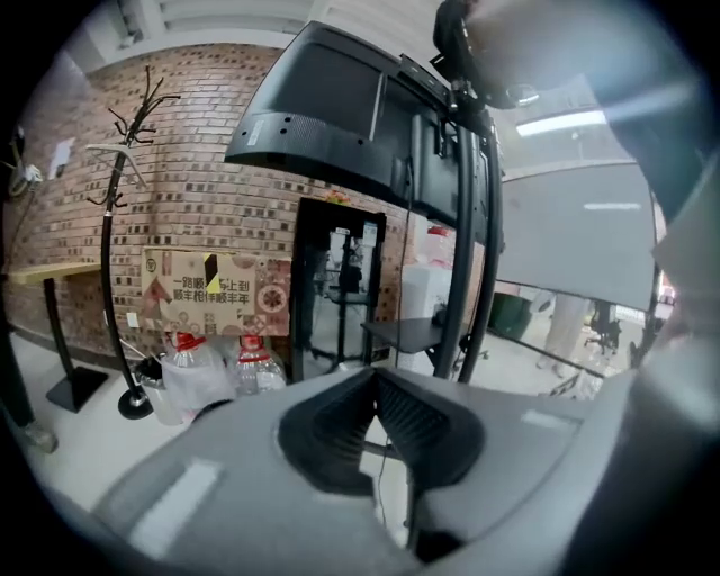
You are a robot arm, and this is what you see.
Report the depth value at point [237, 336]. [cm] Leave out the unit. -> 54.3
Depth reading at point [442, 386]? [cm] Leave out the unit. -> 7.8
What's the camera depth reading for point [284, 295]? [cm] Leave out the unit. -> 57.0
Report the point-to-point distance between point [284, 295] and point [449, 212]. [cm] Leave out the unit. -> 59.4
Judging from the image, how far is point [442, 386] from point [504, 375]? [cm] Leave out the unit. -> 173.4
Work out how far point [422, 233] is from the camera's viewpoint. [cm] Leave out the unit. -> 105.6
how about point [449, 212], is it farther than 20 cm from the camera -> yes
